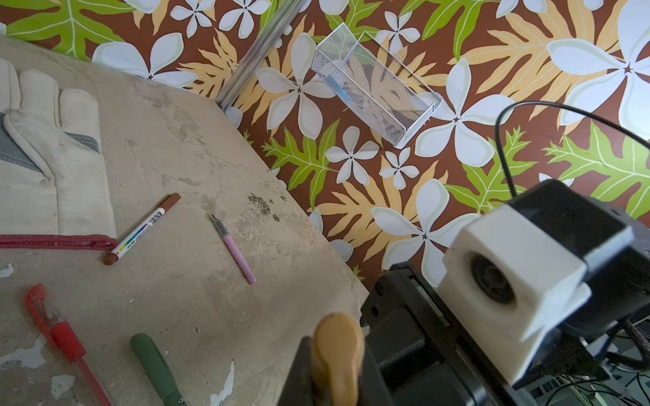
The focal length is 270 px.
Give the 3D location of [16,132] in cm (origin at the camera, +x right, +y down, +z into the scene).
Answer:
(-30.8, -6.6, 27.8)

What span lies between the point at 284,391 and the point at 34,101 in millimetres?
442

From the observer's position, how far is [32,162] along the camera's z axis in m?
0.279

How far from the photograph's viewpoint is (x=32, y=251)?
239 millimetres

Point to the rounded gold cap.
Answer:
[338,351]

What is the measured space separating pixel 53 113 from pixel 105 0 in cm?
23.8

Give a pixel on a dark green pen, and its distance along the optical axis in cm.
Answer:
(166,384), 23.7 cm

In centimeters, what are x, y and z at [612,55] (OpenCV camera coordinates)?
(56.8, -27.3, 51.5)

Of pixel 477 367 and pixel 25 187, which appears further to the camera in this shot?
pixel 25 187

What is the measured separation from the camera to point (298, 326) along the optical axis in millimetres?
414

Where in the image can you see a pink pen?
[236, 251]

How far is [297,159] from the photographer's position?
0.774 m

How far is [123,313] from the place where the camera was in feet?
0.848

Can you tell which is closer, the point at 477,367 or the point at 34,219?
the point at 477,367

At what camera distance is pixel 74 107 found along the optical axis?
0.352m

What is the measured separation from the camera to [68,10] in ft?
1.394

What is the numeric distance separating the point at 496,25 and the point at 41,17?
0.815 m

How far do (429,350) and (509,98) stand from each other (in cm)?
63.9

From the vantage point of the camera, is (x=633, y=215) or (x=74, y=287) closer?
(x=74, y=287)

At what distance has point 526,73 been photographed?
565mm
